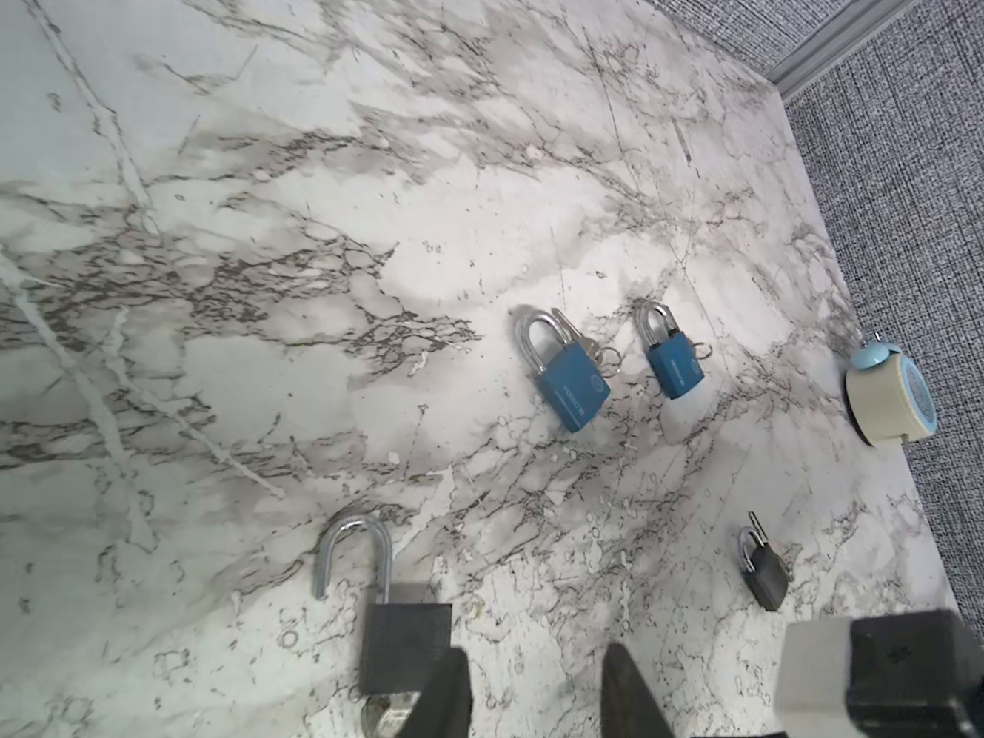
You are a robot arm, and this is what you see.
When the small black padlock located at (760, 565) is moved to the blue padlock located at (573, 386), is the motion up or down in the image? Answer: up
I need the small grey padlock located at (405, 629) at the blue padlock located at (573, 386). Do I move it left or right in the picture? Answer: right
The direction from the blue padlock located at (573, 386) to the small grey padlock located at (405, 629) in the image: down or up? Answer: down
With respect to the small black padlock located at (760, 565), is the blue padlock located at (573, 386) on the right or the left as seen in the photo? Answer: left
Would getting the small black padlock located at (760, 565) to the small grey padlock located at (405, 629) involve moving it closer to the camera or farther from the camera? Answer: closer
